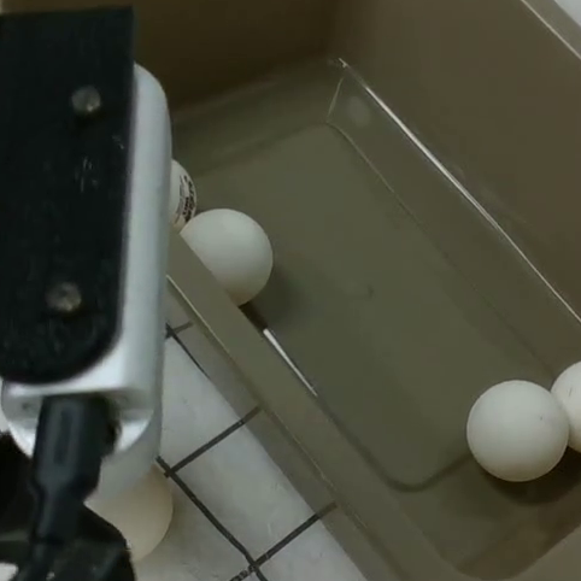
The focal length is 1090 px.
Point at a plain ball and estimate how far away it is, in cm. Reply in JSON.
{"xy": [520, 428], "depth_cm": 41.8}
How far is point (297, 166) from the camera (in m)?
0.506
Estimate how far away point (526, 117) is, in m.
0.485
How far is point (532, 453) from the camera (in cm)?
41.9
